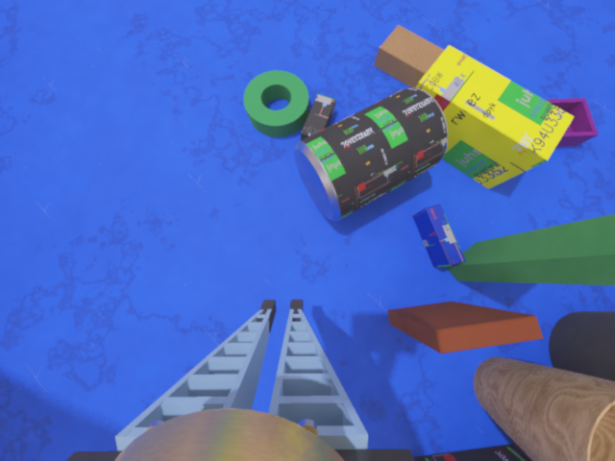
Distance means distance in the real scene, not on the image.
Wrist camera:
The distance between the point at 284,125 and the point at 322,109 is 43 mm.
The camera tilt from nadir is 12 deg.
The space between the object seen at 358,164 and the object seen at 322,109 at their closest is 15 mm.
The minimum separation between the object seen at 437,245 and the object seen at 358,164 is 29 mm.
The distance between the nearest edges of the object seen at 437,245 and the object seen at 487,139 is 62 mm.
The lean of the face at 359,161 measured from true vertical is 69 deg.
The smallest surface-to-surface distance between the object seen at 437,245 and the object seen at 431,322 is 33 mm.
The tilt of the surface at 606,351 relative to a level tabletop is 85 deg.
